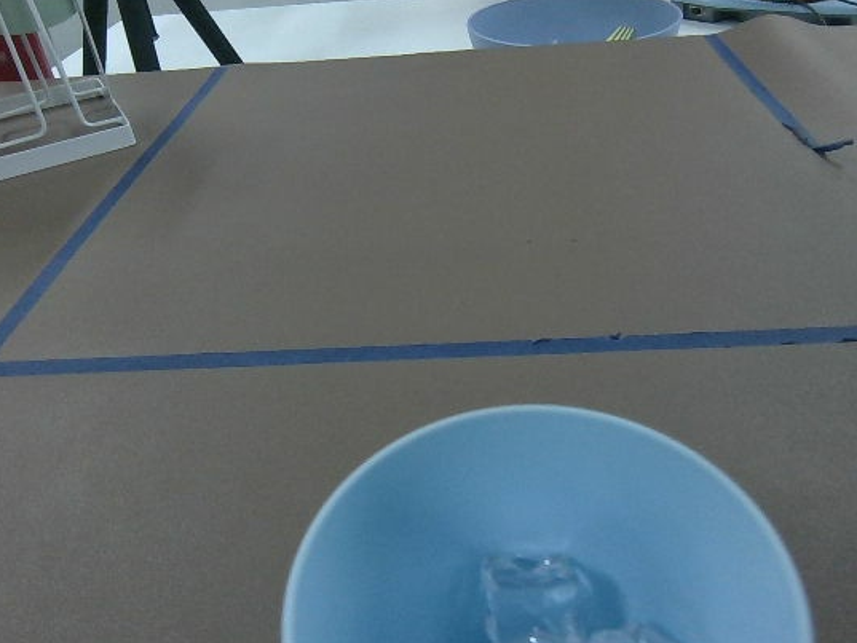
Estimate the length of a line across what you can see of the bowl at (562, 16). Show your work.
Real size ≈ 19.8 cm
Edges: (467, 23), (681, 10)
Size in the image = √((681 − 467)² + (23 − 10)²) = 214 px
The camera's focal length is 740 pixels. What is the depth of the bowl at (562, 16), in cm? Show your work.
Depth = focal length × real size / size in the image = 740 × 19.8 / 214 = 68.5 cm
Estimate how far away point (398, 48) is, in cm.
97.6
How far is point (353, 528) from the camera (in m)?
0.13
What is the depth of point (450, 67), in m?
0.58
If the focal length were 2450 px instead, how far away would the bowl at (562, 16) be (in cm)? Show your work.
Depth = focal length × real size / size in the image = 2450 × 19.8 / 214 = 226.7 cm
